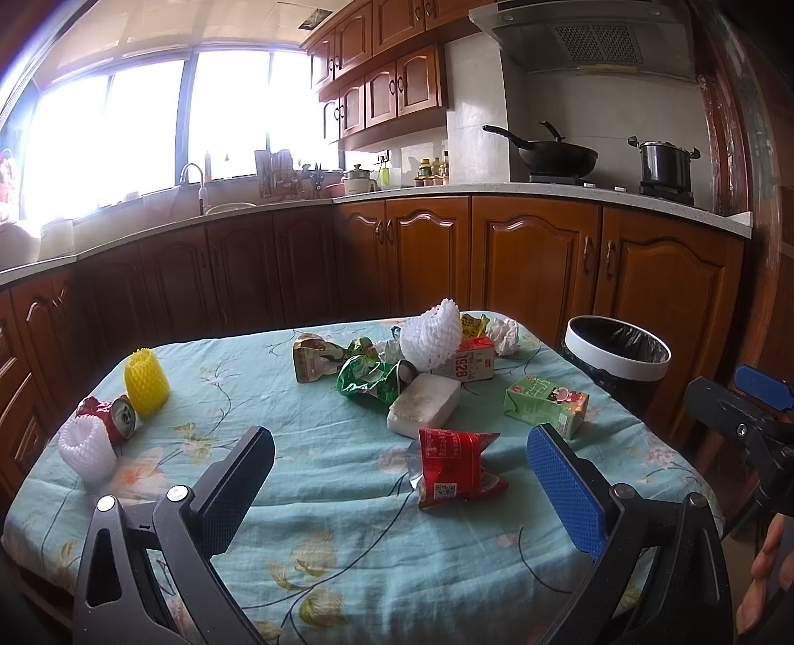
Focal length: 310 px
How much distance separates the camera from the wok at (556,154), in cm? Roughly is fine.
84

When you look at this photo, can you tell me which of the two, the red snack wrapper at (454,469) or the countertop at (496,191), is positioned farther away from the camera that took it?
countertop

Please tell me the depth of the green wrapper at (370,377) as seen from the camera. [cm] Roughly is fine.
40

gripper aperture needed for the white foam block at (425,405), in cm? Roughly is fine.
6

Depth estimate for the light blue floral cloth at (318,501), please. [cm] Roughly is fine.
24

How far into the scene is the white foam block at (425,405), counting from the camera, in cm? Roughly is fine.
35

